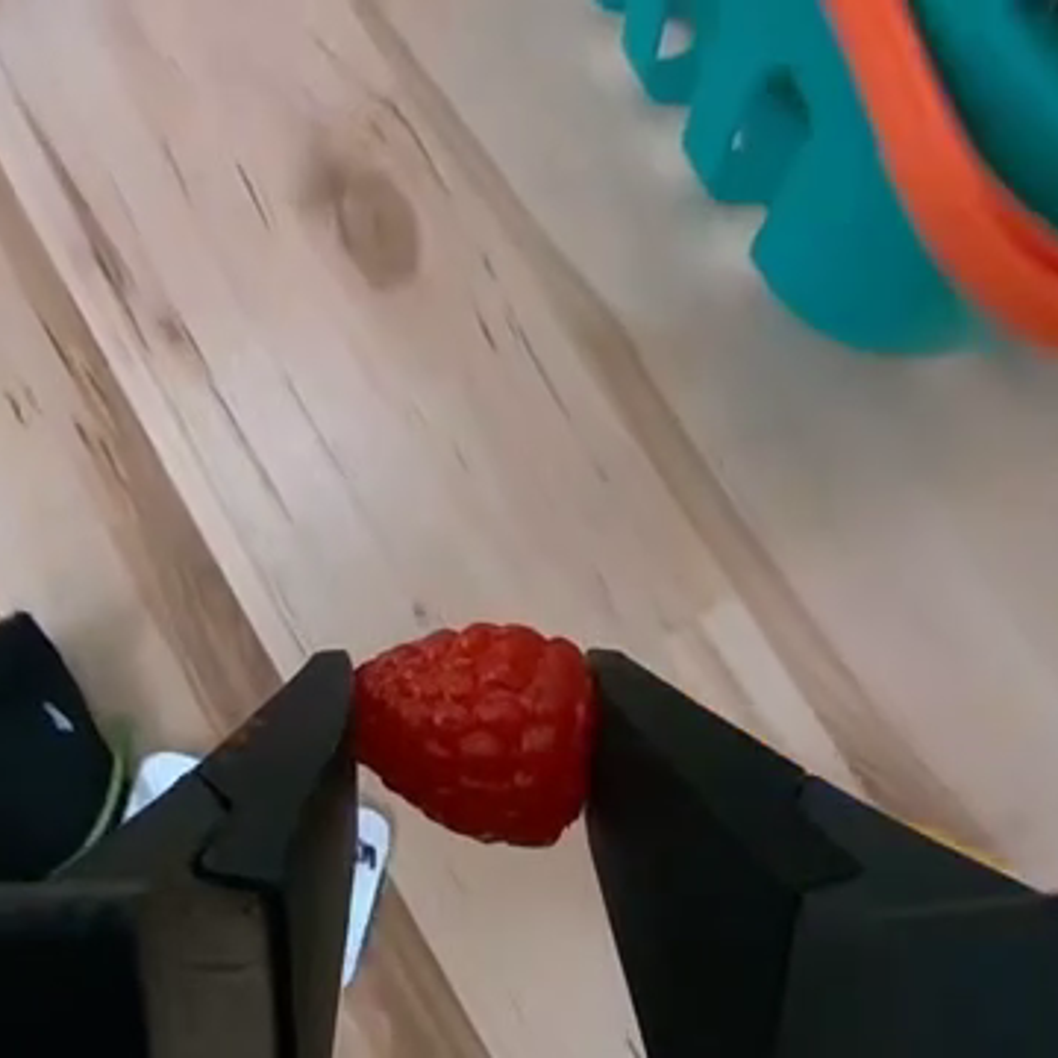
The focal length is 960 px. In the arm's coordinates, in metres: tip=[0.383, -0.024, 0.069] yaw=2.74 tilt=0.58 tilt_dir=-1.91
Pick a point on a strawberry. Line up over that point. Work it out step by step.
Strawberry: at (471, 700)
Spot straight below the gripper: (484, 703)
Gap right in the picture ≈ -0.001 m
Gap up in the picture ≈ 0.000 m
Picture right, in the arm's axes = (cos(yaw), sin(yaw)) = (cos(2.74), sin(2.74)) = (-0.920, 0.391)
Picture up, in the arm's axes = (-sin(yaw), cos(yaw)) = (-0.391, -0.920)
Move = gap right × picture right + gap up × picture up = -0.001 × (-0.920, 0.391) + 0.000 × (-0.391, -0.920) = (0.001, 0.000) m
Target = tip + move = (0.383, -0.024) + (0.001, 0.000) = (0.384, -0.024) m
Distance to move = √(0.001² + 0.000²) = 0.001 m
Lined up to begin with (within 0.02 m)? 0.001 < 0.02, so yes
